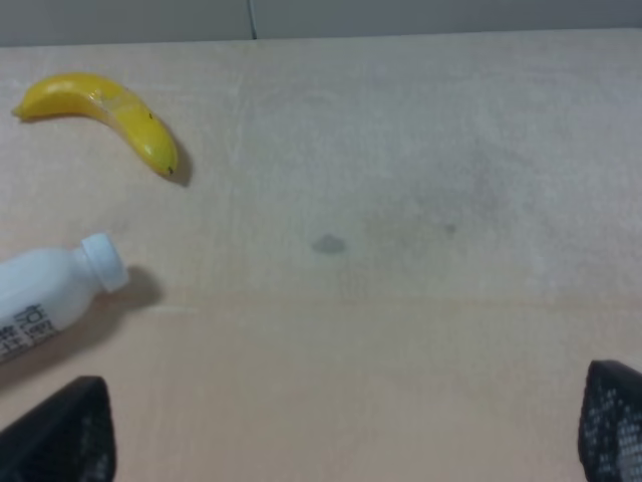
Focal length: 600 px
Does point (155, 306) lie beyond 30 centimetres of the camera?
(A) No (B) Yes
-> B
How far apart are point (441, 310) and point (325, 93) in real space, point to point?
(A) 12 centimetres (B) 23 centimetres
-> B
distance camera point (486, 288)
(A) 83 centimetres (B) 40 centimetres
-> B
